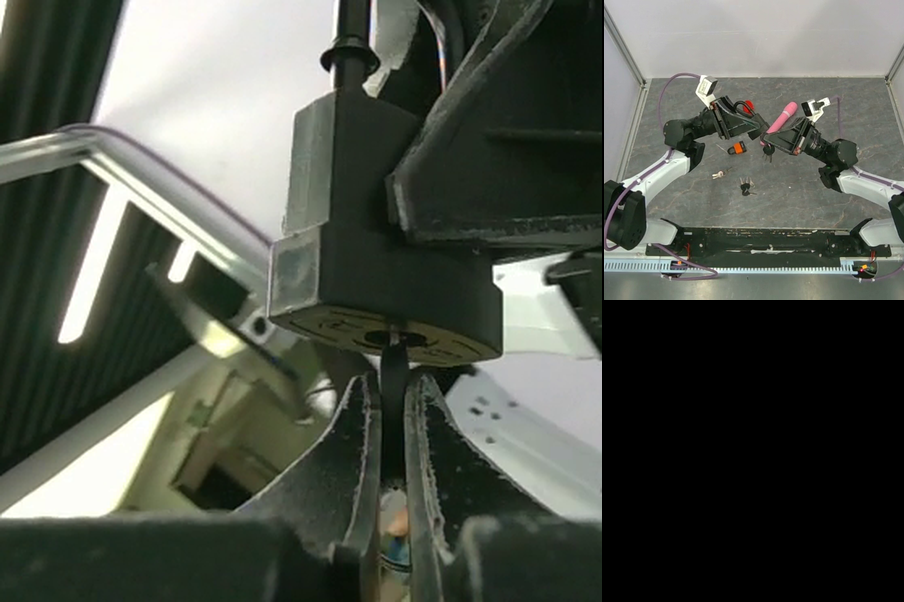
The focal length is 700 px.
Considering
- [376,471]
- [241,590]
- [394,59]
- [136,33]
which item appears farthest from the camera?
[136,33]

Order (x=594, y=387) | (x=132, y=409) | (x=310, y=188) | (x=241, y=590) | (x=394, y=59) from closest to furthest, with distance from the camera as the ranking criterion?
(x=241, y=590)
(x=310, y=188)
(x=394, y=59)
(x=594, y=387)
(x=132, y=409)

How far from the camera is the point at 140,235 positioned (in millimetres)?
4156

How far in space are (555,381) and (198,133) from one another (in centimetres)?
53.2

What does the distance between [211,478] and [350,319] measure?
5.355 m

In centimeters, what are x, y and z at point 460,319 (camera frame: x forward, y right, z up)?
(14.1, 3.3, -0.4)

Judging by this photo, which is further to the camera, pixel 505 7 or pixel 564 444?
pixel 564 444

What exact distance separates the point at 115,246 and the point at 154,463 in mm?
1869

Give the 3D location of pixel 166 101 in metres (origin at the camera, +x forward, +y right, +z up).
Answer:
(0.908, -0.164, 0.250)

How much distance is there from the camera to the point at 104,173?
3.205ft

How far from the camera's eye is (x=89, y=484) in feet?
15.277

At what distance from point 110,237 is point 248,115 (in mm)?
3214

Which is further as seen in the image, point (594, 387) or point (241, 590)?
point (594, 387)

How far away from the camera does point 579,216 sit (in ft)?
0.534

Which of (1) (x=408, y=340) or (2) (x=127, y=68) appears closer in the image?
(1) (x=408, y=340)

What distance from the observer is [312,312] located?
136 mm

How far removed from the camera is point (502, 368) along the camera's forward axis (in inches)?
31.53

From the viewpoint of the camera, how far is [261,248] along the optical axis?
92.1cm

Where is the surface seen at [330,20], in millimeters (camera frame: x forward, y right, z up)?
(754, 34, 301)

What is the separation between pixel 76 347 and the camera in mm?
4195

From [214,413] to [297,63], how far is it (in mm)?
4706

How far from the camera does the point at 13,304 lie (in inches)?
141.87

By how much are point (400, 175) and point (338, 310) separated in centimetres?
2.9
